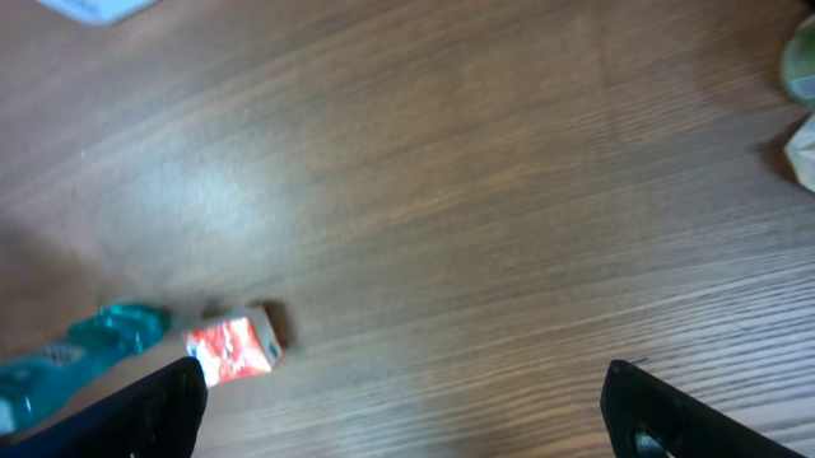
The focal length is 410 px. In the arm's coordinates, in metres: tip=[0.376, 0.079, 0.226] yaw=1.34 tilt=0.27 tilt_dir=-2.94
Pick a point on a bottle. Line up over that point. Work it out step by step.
Bottle: pixel (43, 377)
Where the gripper would land: (440, 218)
Offset right in the picture ~ -0.279 m
Offset up in the picture ~ -0.108 m
Picture right, in the arm's axes = (cos(yaw), sin(yaw)) = (cos(1.34), sin(1.34)) = (0.229, 0.973)
Picture up, in the arm's axes = (-sin(yaw), cos(yaw)) = (-0.973, 0.229)
Move = offset right * picture right + offset up * picture up = -0.279 * (0.229, 0.973) + (-0.108) * (-0.973, 0.229) = (0.041, -0.296) m
Goal = tip + move = (0.376, 0.079) + (0.041, -0.296) = (0.417, -0.217) m
Length of the move = sqrt(0.041**2 + (-0.296)**2) = 0.299 m
Lined up before the move (within 0.02 m)? 0.299 >= 0.02, so no
